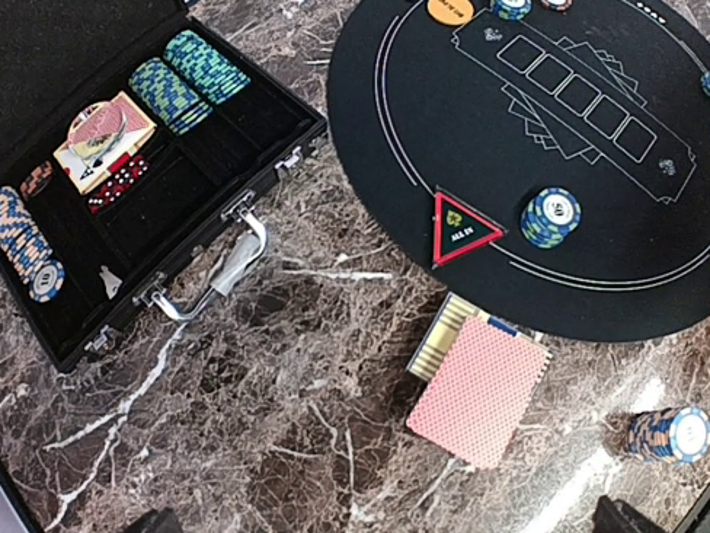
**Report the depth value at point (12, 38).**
33.4 cm

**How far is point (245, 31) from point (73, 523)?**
49.1 cm

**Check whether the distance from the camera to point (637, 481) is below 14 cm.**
No

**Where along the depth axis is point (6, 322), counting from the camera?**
38.3 cm

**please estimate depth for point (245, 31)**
47.5 cm

